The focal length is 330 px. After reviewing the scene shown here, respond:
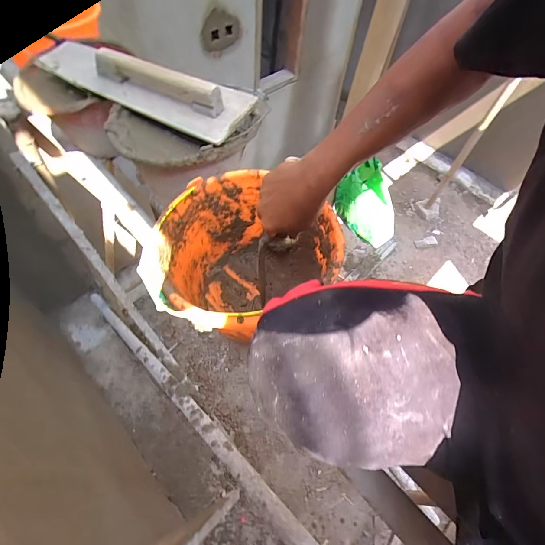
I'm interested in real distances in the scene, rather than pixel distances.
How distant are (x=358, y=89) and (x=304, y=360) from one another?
2.860 ft

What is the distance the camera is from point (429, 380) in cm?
22.3

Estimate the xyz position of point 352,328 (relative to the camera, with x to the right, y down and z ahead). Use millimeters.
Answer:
(51, 35, 211)

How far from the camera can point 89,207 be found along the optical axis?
165.2 cm

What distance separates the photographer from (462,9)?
1.063 ft

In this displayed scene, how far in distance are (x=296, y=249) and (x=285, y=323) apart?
0.442m

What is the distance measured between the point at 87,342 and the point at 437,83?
2.554 meters

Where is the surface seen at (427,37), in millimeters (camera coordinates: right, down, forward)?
(160, -243, 345)

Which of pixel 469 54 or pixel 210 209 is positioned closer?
pixel 469 54

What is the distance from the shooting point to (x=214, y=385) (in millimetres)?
2248

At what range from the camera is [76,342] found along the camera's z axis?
2.352 m

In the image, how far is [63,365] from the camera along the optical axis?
6.628 ft

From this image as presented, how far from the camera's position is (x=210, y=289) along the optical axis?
2.293ft

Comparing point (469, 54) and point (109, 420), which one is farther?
point (109, 420)

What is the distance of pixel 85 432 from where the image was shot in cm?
183.8

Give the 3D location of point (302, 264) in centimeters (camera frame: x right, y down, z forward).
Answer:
(5.8, -1.7, 65.4)

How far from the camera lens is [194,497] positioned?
1887 millimetres

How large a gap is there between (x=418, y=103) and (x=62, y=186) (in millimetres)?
1630

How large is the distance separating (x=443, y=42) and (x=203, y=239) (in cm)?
47.0

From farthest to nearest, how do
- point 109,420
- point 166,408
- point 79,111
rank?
point 166,408, point 109,420, point 79,111

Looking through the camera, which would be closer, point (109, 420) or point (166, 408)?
point (109, 420)

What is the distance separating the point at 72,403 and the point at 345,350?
218.4 centimetres

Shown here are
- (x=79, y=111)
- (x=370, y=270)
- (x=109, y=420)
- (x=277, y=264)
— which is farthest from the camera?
(x=370, y=270)
